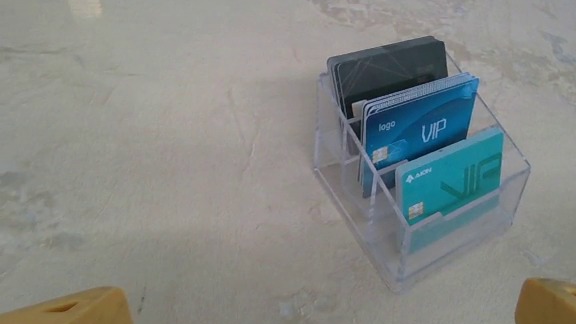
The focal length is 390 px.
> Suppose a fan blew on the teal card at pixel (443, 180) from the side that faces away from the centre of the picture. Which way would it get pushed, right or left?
left
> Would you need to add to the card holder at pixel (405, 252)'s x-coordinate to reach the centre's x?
no
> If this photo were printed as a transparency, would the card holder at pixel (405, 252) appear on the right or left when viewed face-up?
right
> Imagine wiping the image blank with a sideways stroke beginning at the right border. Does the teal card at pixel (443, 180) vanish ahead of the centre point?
yes
